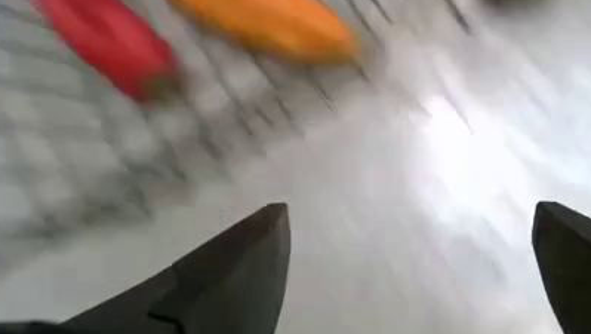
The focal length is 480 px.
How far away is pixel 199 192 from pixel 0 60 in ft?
0.560

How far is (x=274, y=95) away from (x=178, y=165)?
0.243 feet

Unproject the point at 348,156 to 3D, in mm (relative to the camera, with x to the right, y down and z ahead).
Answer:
(33, -6, 290)

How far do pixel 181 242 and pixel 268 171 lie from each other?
68 mm

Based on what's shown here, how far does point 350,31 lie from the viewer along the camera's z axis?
27.8cm

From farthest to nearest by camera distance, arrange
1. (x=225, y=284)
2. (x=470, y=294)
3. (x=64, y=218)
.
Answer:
1. (x=64, y=218)
2. (x=470, y=294)
3. (x=225, y=284)

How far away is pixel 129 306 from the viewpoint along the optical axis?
0.066 meters

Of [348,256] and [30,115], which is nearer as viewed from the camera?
[348,256]

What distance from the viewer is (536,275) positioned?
0.842 ft

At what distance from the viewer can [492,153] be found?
0.271 metres

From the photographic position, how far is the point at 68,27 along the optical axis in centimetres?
29.8

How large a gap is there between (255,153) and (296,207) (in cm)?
4.2

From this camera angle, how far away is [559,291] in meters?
0.088

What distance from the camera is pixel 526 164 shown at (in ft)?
0.874

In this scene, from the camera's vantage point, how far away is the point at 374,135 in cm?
28.8

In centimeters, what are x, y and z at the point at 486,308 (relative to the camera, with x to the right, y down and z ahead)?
(10.8, 8.0, 26.1)

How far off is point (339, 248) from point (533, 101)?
146 mm

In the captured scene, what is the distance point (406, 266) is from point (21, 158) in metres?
0.256

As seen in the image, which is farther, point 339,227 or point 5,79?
point 5,79

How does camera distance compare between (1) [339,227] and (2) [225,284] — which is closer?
(2) [225,284]

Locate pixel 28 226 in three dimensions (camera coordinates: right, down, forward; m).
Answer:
(-0.165, 0.037, 0.329)

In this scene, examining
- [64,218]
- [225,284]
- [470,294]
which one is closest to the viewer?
[225,284]

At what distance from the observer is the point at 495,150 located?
0.271 metres
